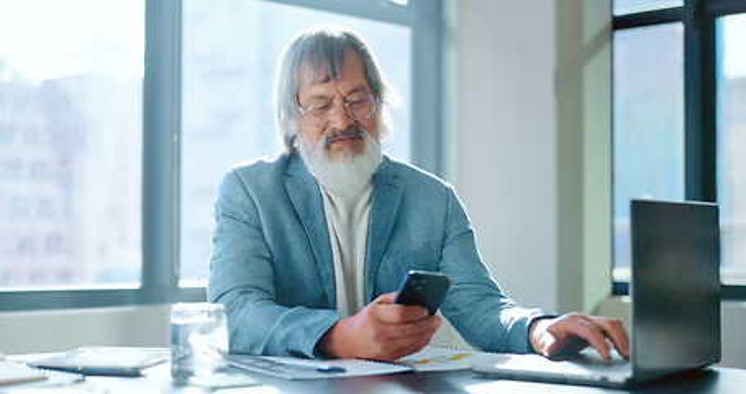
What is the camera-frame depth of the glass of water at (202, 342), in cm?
127.5
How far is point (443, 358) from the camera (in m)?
1.54
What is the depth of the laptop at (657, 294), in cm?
131.7
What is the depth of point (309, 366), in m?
1.41
